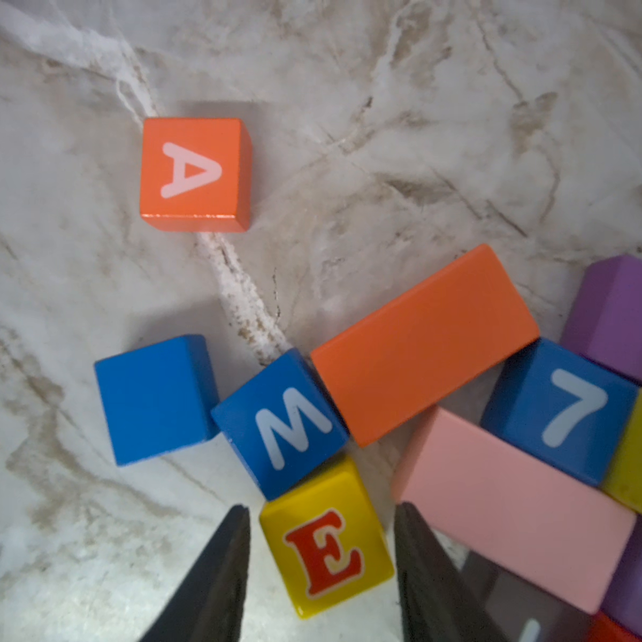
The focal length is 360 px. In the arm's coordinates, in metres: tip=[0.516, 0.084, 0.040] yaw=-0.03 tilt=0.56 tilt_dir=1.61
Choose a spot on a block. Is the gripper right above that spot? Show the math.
Block: at (195, 173)
Where the gripper would land: (326, 520)
Offset right in the image ≈ -0.039 m
Offset up in the image ≈ 0.092 m
Image right, in the arm's axes = (cos(yaw), sin(yaw)) = (cos(-0.03), sin(-0.03)) = (1.000, -0.030)
Image up, in the arm's axes = (-sin(yaw), cos(yaw)) = (0.030, 1.000)
Move = offset right × image right + offset up × image up = -0.039 × (1.000, -0.030) + 0.092 × (0.030, 1.000) = (-0.036, 0.093) m
Target = tip + move = (0.516, 0.084) + (-0.036, 0.093) = (0.480, 0.177) m
Distance to move = √((-0.036)² + 0.093²) = 0.100 m
Lined up (within 0.02 m)? 0.100 ≥ 0.02, so no
